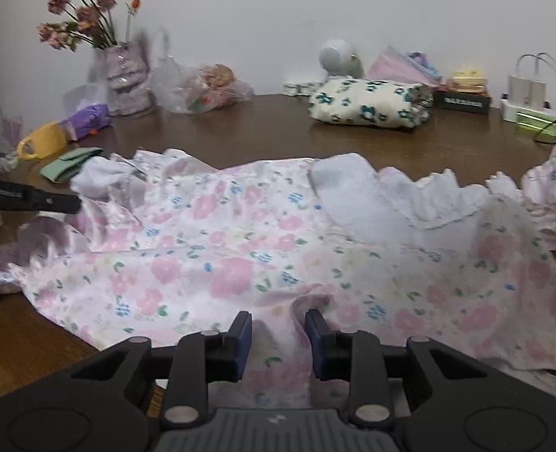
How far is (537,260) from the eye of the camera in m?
0.157

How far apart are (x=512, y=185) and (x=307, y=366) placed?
0.244 m

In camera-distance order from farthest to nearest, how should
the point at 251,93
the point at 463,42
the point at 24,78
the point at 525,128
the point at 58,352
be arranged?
the point at 24,78 → the point at 251,93 → the point at 463,42 → the point at 525,128 → the point at 58,352

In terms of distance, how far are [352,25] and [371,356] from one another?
733mm

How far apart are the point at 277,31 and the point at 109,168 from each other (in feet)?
1.955

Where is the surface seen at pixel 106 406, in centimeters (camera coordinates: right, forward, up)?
(-3.5, 5.2, -3.6)

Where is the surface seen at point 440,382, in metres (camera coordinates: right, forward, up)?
(0.036, 0.061, -0.035)

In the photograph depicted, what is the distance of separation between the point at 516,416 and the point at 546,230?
0.707 feet

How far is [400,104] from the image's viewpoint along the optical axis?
39.8cm

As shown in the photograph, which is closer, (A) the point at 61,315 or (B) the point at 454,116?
(A) the point at 61,315

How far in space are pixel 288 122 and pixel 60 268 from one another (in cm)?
42.0

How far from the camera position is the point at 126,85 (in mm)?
893

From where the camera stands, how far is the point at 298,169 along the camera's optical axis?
0.286m

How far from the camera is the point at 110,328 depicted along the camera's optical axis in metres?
0.165

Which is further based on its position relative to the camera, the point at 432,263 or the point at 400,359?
the point at 432,263

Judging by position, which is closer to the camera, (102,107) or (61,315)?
(61,315)

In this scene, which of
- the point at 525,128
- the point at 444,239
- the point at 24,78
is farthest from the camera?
the point at 24,78

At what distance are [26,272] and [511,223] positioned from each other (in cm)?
36.4

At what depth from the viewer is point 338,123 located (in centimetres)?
47.6

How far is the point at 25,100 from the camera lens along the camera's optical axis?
59.97 inches

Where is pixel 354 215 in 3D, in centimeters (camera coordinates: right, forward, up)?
(5.8, 24.6, 0.8)

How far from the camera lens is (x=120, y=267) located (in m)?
0.197

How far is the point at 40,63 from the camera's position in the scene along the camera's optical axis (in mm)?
1256
